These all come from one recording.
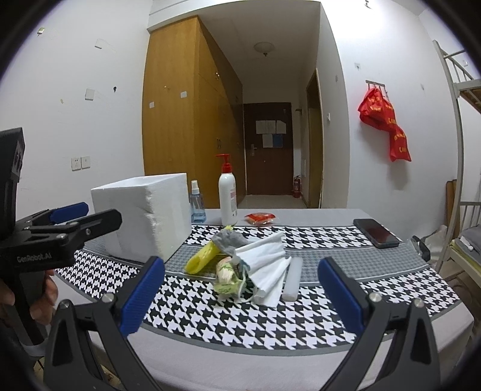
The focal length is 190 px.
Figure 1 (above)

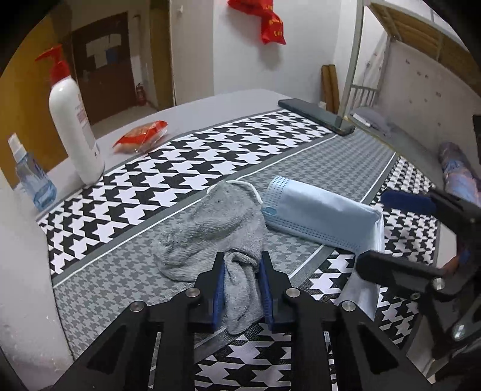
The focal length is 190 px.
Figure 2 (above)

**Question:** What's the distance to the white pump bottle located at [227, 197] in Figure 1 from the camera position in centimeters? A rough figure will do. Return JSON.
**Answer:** {"estimate_cm": 49}

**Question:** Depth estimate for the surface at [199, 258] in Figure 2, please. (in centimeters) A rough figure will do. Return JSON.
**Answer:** {"estimate_cm": 12}

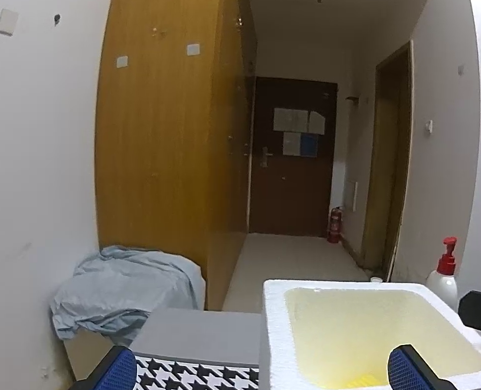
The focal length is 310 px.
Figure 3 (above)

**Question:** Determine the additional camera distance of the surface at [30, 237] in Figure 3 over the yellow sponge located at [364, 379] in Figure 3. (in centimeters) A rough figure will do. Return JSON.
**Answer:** {"estimate_cm": 67}

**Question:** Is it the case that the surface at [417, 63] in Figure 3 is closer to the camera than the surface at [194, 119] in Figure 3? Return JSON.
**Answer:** {"estimate": false}

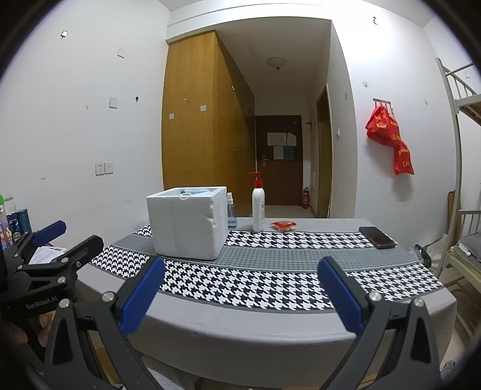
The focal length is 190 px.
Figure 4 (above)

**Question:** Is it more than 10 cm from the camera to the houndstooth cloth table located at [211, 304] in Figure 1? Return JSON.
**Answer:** {"estimate": true}

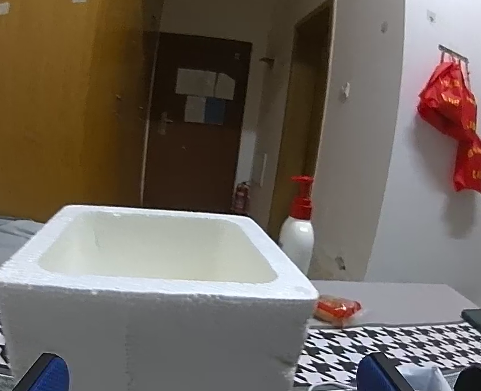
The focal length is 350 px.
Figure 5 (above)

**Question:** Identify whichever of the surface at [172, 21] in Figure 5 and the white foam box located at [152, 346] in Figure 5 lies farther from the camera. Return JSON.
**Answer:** {"estimate": "surface at [172, 21] in Figure 5"}

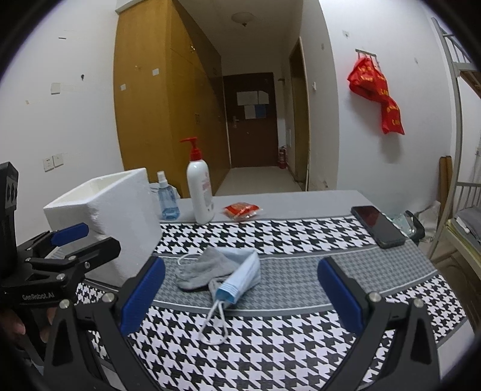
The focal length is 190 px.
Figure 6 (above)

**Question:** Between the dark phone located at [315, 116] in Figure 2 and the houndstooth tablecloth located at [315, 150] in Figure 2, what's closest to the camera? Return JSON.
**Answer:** {"estimate": "houndstooth tablecloth"}

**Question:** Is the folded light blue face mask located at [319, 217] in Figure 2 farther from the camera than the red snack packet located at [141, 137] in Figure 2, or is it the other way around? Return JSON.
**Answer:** {"estimate": "red snack packet"}

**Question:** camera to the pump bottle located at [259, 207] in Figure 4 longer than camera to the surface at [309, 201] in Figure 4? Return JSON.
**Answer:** {"estimate": false}

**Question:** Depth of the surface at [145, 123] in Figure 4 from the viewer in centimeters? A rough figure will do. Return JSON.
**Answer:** {"estimate_cm": 144}

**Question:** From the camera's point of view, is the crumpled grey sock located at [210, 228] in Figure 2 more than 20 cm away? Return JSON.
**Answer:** {"estimate": false}

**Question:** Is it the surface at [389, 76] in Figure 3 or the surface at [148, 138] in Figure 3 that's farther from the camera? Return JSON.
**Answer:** {"estimate": "surface at [389, 76] in Figure 3"}

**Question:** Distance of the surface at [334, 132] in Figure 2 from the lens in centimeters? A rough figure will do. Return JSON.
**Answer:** {"estimate_cm": 28}

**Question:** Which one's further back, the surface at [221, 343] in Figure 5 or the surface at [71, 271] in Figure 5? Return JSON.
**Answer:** {"estimate": "surface at [71, 271] in Figure 5"}

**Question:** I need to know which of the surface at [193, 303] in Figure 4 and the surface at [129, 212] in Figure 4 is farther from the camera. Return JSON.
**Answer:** {"estimate": "surface at [129, 212] in Figure 4"}

